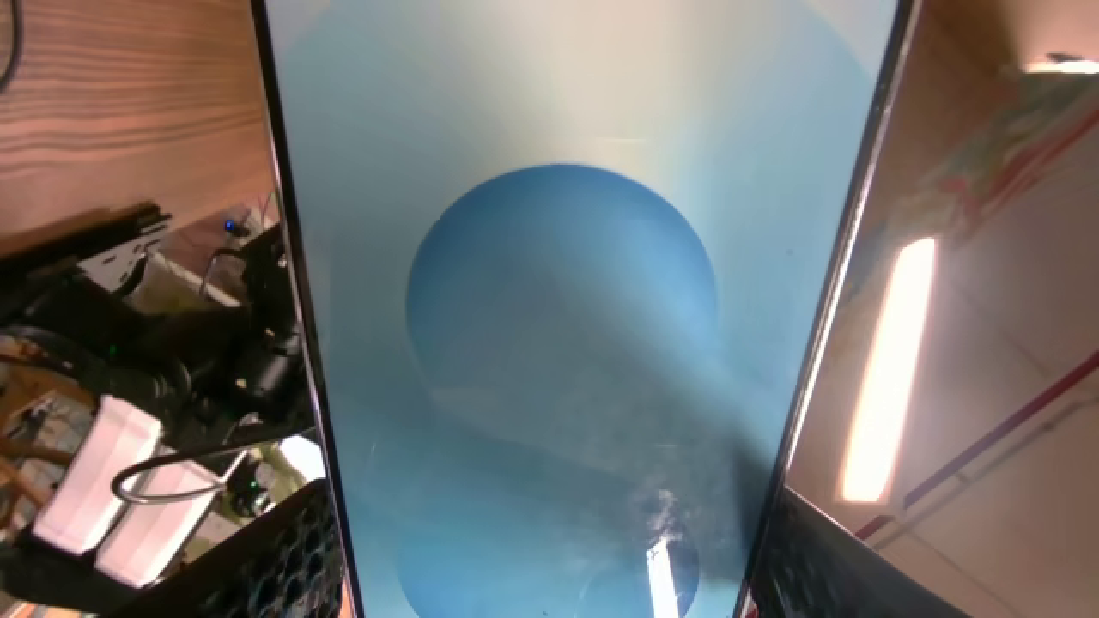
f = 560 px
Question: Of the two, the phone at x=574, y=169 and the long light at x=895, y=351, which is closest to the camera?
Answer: That would be the phone.

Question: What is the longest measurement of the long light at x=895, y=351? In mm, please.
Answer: close to 1051 mm

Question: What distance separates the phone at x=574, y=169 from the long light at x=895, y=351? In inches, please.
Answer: Approximately 94.1 in.

